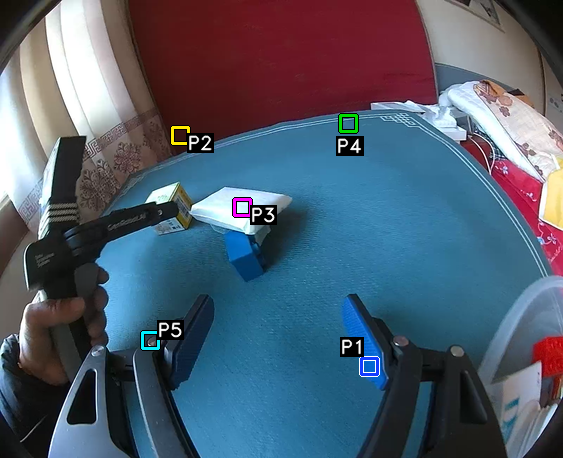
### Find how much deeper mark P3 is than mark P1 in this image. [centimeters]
About 10.0 centimeters.

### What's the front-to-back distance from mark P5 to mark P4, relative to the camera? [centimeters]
28.9 centimeters more distance.

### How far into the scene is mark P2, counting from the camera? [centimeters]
The depth is 101.0 centimeters.

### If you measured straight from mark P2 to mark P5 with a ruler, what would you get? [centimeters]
That's roughly 123.1 centimeters.

